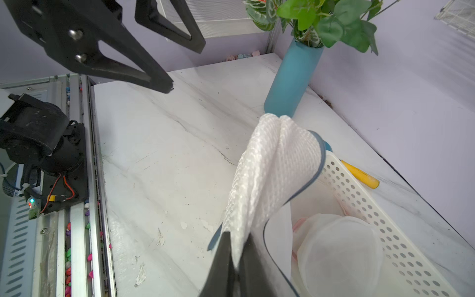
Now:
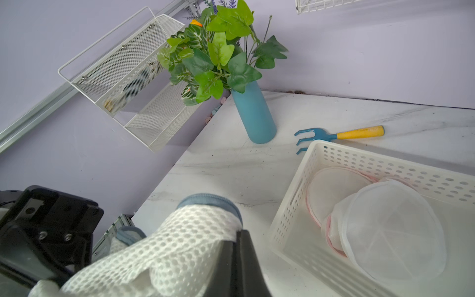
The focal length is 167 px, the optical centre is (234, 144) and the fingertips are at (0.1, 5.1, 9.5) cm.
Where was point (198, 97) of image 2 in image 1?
[282, 8]
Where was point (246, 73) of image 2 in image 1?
[348, 29]
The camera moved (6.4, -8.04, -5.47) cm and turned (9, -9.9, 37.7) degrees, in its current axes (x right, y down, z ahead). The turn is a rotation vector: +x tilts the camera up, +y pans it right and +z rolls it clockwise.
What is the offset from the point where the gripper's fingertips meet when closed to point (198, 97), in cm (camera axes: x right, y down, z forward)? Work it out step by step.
In image 1: (282, 8)
Lens distortion: small
Without the rotation = (282, 8) rotated by (-9, 9.9, -37.7) degrees = (226, 35)
Disparity in y = 35 − 97 = -62 px
Pixels from centre = 35 − 144 = -109 px
Depth = (focal length × move down − pixels from centre × move ahead) ÷ disparity = (167 × (-8.04) − (-109) × (-5.47)) ÷ (-62) = (-1342.68 − 596.23) ÷ (-62) = -1938.91 ÷ (-62) = 31.3 cm
Right of the camera ≈ -6.8 cm
Down from the camera ≈ -8.4 cm
From the fingertips = (right, down, depth) − fingertips = (-6.8, -8.4, 31.3) − (0.1, 5.1, 9.5) = (-6.9, -13.5, 21.8) cm
Is that point where the fingertips would close? no
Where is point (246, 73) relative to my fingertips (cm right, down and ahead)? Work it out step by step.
In image 1: (348, 29)
Lens distortion: small
Without the rotation = (348, 29) rotated by (-9, 9.9, -37.7) degrees = (287, 4)
Disparity in y = 4 − 73 = -69 px
Pixels from centre = 4 − 144 = -140 px
Depth = (focal length × move down − pixels from centre × move ahead) ÷ disparity = (167 × (-8.04) − (-140) × (-5.47)) ÷ (-69) = (-1342.68 − 765.8) ÷ (-69) = -2108.48 ÷ (-69) = 30.6 cm
Right of the camera ≈ 2.1 cm
Down from the camera ≈ -12.2 cm
From the fingertips = (right, down, depth) − fingertips = (2.1, -12.2, 30.6) − (0.1, 5.1, 9.5) = (2.0, -17.3, 21.1) cm
Is that point where the fingertips would close? no
